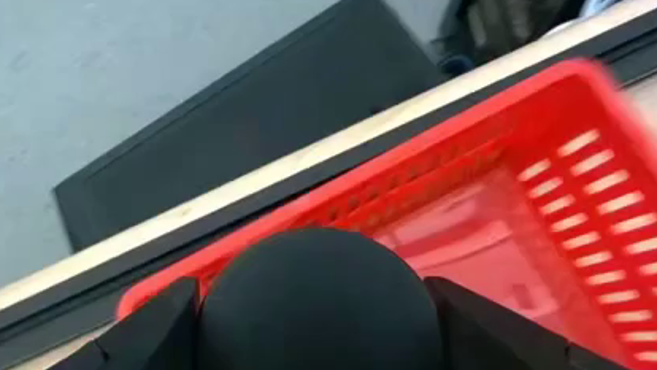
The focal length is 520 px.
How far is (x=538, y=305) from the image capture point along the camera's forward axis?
0.192 m

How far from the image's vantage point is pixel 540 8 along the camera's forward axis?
656 millimetres

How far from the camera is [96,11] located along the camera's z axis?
3.724 ft

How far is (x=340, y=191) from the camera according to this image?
0.474 feet

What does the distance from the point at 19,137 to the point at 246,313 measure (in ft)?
3.898

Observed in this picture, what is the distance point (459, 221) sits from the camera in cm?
19.8

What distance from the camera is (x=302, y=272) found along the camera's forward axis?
9.1 cm

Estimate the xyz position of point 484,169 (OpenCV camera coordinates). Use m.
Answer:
(0.055, -0.005, 0.193)

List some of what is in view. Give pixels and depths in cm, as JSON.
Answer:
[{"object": "red tray", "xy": [576, 216], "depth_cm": 18.1}]

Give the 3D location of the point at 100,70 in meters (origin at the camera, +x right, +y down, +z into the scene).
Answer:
(-0.508, -0.256, 1.101)

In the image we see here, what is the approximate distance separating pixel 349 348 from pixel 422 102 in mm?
134

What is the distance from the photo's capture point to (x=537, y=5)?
0.665m

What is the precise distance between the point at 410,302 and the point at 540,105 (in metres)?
0.096

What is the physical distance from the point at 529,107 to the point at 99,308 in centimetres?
15.9

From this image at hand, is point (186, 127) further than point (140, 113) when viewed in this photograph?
No

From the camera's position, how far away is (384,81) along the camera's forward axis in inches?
23.18

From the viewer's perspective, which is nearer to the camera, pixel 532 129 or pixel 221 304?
pixel 221 304

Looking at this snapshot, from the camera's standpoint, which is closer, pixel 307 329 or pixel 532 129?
pixel 307 329
